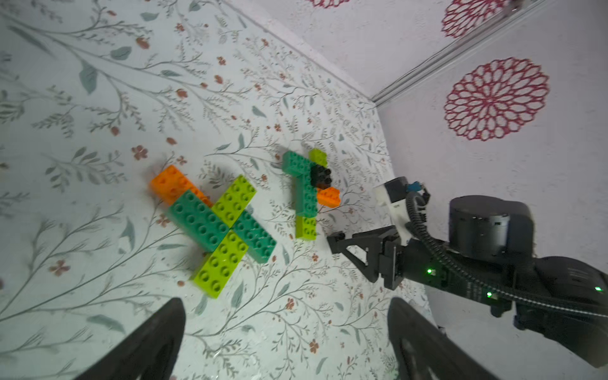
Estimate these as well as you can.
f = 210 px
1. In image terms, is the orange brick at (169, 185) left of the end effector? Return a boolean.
true
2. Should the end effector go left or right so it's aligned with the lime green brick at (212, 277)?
left
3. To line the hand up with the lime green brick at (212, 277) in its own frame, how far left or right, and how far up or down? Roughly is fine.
left: 82 mm, down: 95 mm
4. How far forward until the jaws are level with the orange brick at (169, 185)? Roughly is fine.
155 mm
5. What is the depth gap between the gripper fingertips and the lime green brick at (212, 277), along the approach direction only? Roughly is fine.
100 mm
